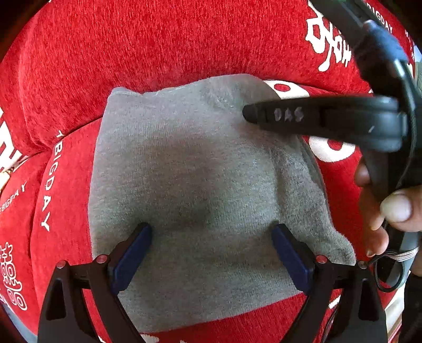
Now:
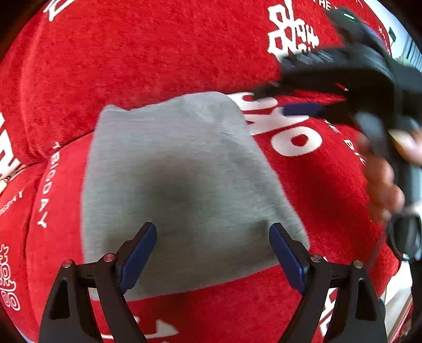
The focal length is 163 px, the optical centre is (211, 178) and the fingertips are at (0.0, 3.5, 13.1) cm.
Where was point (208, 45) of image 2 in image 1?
[240, 23]
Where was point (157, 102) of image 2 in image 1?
[176, 85]
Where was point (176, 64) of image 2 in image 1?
[201, 42]
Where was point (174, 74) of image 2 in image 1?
[198, 53]
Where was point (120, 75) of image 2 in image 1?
[132, 53]
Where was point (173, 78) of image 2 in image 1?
[196, 58]
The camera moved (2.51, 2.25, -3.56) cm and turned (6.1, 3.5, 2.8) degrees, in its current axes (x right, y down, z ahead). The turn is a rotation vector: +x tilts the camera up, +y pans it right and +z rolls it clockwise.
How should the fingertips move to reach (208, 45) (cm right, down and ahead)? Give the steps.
Match in image 1: (240, 23)
Lens distortion: too large to triangulate
Depth by eye: about 20.1 cm
Right of the camera: about -0.4 cm
Down from the camera: about -21.8 cm
From the fingertips = (right, down, depth) - fingertips = (-0.4, -21.8, 20.1) - (0.0, 3.5, 13.1) = (-0.4, -25.3, 7.0) cm
Would closing now pinch that exact spot? no
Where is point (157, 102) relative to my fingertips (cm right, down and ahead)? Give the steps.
Match in image 1: (176, 85)
Lens distortion: too large to triangulate
Depth by eye: about 27.0 cm
Right of the camera: about -10.1 cm
Down from the camera: about -14.2 cm
From the fingertips = (right, down, depth) - fingertips = (-10.1, -14.2, 27.0) - (0.0, 3.5, 13.1) = (-10.1, -17.7, 13.9) cm
Would closing now pinch that exact spot? no
